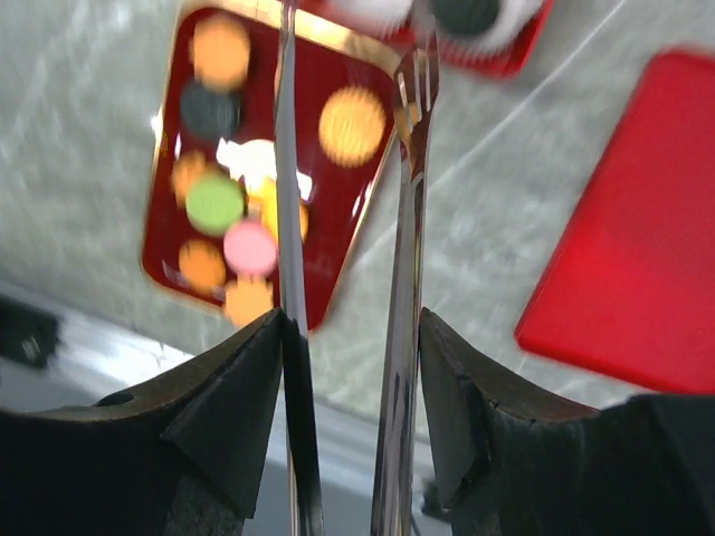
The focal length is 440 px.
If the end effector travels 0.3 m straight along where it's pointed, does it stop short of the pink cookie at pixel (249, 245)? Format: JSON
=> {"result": false}
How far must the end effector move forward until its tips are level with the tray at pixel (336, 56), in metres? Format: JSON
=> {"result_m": 0.230}
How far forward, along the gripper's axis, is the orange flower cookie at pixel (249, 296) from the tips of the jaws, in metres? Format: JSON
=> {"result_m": 0.139}
